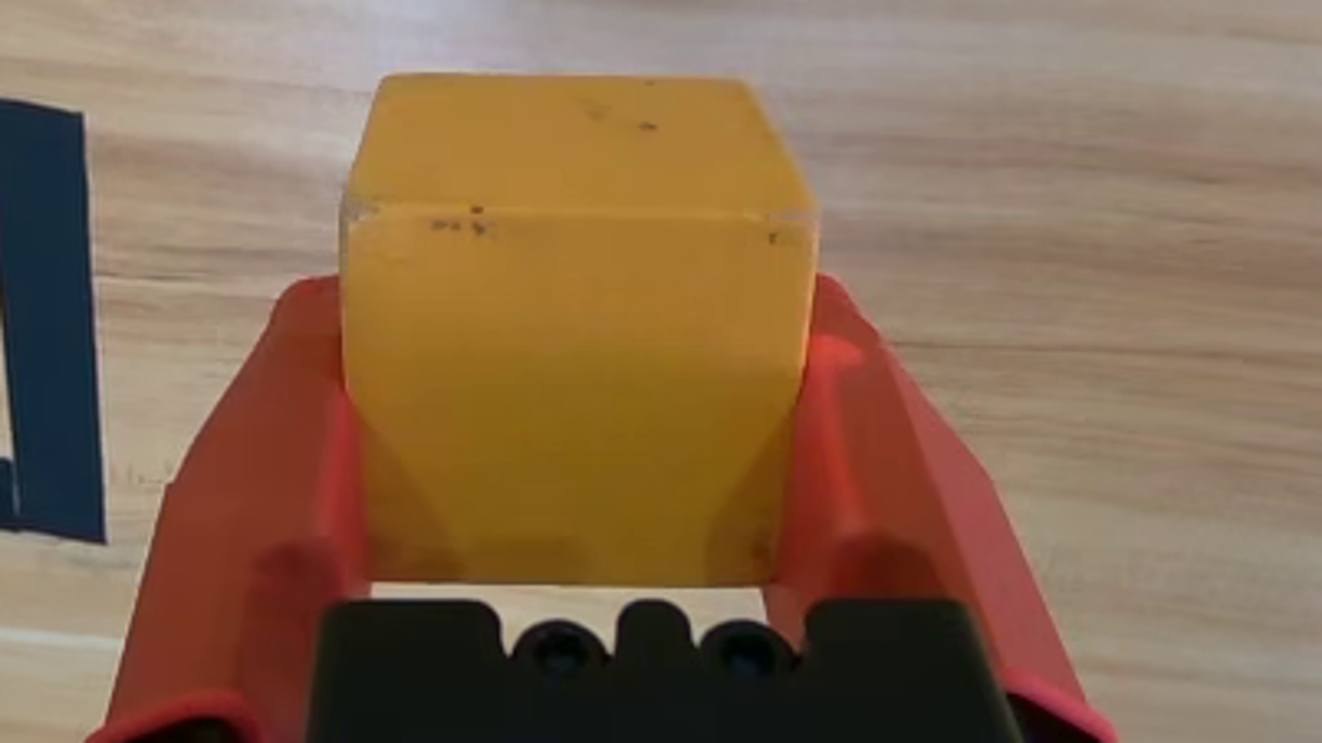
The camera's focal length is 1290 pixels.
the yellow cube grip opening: 1.6 in
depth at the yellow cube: 4.4 in
